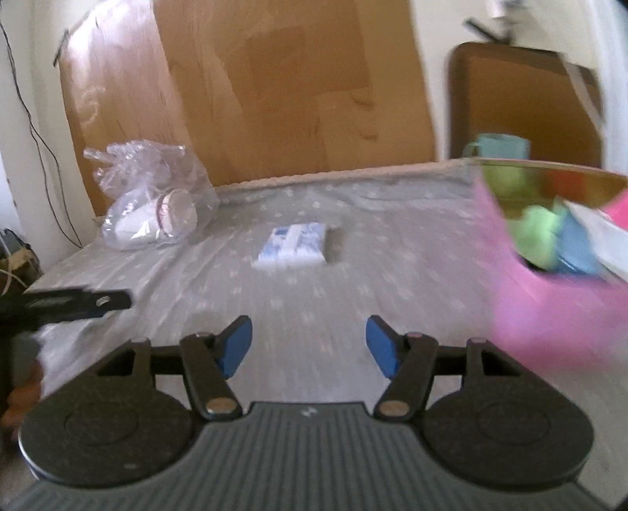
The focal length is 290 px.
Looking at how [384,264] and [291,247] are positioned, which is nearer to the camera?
[384,264]

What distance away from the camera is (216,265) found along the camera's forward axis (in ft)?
1.091

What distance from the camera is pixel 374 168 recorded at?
0.436 metres

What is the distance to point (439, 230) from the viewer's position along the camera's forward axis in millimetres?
316

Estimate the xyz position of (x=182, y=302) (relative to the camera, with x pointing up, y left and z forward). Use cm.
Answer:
(-5.4, 12.8, 27.2)

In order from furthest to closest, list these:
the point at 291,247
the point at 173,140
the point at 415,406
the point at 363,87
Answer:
the point at 173,140
the point at 363,87
the point at 291,247
the point at 415,406

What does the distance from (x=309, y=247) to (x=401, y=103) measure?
268 mm

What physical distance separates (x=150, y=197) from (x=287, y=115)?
0.258 m

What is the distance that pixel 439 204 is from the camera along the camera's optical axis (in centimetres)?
38.8

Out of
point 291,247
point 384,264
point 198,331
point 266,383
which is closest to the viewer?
point 266,383

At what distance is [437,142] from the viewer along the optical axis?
0.398 metres

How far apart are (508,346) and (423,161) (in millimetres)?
351

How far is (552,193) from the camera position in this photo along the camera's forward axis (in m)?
0.295

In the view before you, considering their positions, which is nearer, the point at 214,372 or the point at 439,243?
the point at 214,372

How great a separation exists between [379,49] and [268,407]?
448 mm

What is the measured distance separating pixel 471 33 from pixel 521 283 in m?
0.412

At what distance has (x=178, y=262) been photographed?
0.358 metres

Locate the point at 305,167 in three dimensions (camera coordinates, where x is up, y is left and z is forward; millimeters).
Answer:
(133, 4, 454)

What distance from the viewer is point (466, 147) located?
376 millimetres

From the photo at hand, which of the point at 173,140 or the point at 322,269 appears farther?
the point at 173,140

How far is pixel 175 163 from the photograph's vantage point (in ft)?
1.433

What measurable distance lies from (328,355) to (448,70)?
1.368ft

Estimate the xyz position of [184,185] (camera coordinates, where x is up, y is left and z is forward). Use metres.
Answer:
(0.106, 0.203, 0.436)
